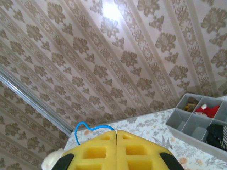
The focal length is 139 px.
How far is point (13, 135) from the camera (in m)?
0.703
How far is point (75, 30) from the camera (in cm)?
50.4
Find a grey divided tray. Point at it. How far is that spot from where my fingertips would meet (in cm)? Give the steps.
Where the fingertips would meet: pixel (116, 137), depth ~ 9.3 cm
Grey divided tray: pixel (198, 120), depth ~ 44.8 cm
Forward = object depth - fingertip depth = 44.8 - 9.3 = 35.5 cm
Right of the fingertips ~ 27.4 cm
Down from the fingertips ~ 8.2 cm
Straight-line distance = sqrt(forward**2 + right**2 + down**2) = sqrt(35.5**2 + 27.4**2 + 8.2**2) = 45.6 cm
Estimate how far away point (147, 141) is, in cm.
7.4
